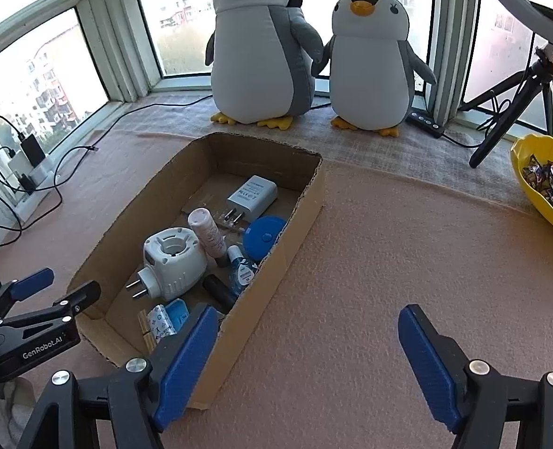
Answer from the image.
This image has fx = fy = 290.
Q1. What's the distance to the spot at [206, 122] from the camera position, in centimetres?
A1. 49.4 centimetres

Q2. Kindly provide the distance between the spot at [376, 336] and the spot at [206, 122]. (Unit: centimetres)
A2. 44.4 centimetres

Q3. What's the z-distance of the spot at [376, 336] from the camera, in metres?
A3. 0.222 metres

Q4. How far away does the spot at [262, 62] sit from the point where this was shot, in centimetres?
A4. 37.6 centimetres

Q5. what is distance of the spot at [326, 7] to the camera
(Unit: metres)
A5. 0.372 metres

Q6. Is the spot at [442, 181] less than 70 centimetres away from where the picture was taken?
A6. yes

